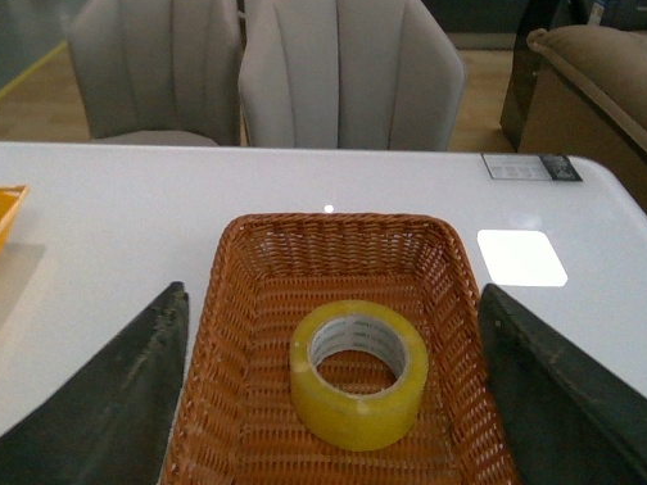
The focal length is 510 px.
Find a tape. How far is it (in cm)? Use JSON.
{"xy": [352, 421], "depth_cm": 38.0}
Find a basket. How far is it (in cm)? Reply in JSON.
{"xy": [281, 263], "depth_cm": 55.9}
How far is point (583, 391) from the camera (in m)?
0.07
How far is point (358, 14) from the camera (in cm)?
103.5
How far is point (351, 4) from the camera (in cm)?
103.3
